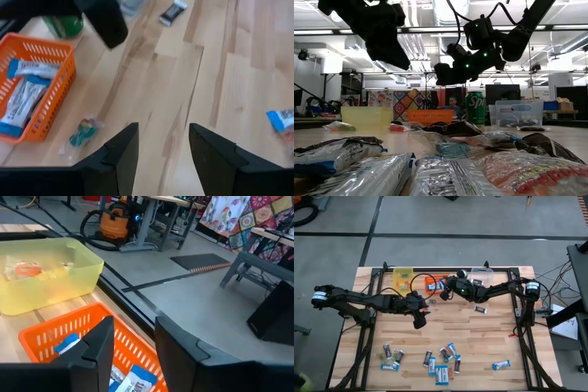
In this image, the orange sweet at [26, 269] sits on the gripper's left.
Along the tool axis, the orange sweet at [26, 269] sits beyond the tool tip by 251 mm.
